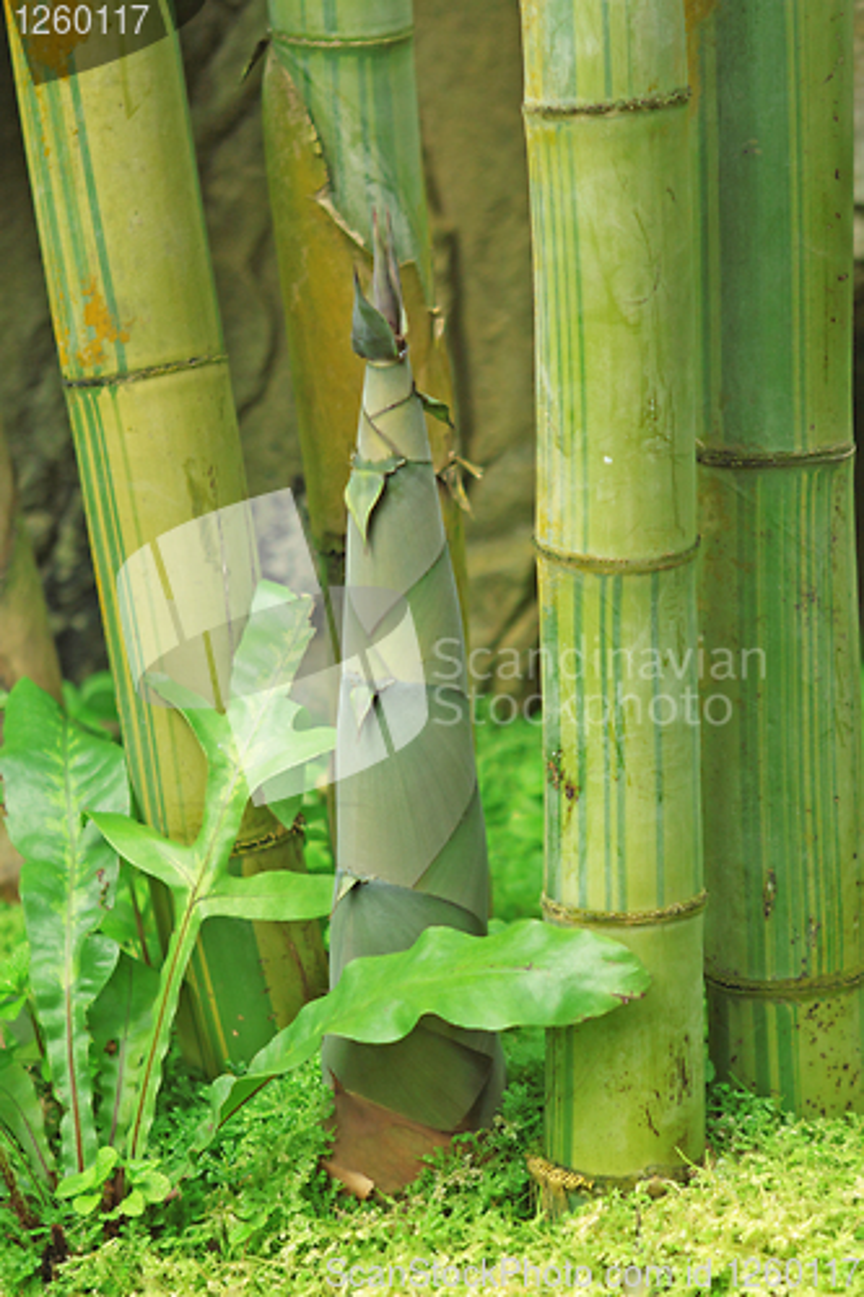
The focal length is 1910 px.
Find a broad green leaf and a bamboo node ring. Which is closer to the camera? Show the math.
Broad green leaf: pixel (224, 810), depth: about 107.0 cm
Bamboo node ring: pixel (618, 561), depth: about 92.5 cm
Compare the depths: 92.5 < 107.0
Closer to the camera: bamboo node ring
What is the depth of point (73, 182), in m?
1.05
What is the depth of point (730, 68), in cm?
96.2
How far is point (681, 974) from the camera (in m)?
0.97
